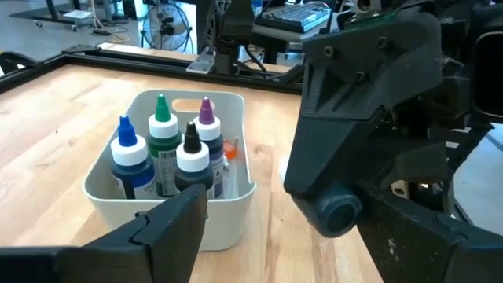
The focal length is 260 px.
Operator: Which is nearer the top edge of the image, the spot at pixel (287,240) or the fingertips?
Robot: the fingertips
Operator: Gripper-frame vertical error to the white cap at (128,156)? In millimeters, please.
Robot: 24 mm down
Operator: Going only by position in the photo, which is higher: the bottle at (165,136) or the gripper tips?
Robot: the bottle at (165,136)
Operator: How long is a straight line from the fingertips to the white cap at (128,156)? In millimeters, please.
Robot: about 149 mm
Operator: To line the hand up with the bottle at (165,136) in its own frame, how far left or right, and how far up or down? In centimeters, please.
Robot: 9.7 cm left / 2.2 cm down
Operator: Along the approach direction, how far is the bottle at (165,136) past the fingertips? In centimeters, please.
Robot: about 14.0 cm
